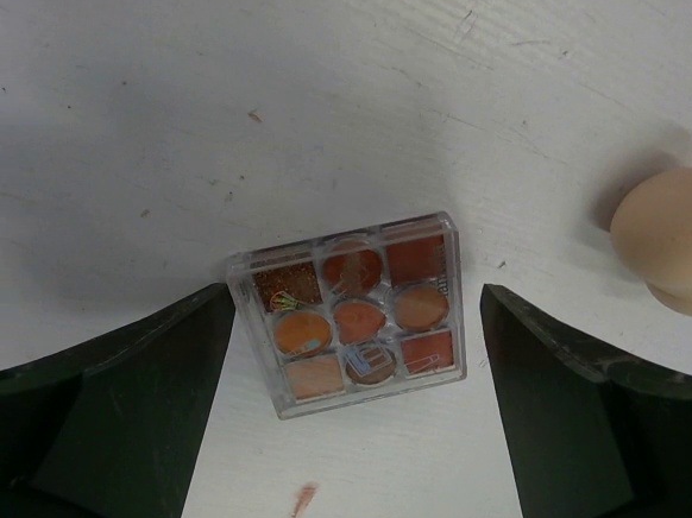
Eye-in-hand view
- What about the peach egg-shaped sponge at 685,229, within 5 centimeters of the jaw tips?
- no
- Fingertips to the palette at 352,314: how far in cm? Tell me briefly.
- 1 centimeter away.
